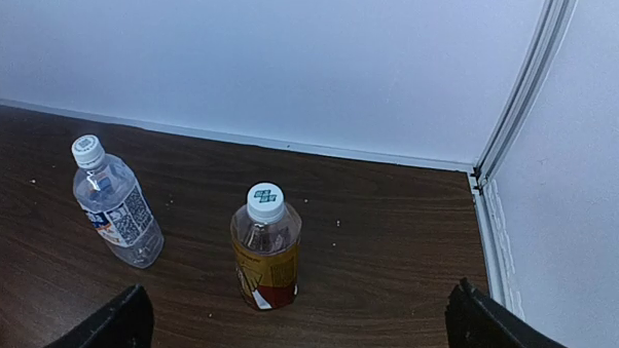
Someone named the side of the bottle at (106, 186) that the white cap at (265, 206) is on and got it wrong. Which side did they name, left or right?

Left

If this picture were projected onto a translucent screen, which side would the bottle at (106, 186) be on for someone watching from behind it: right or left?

Right

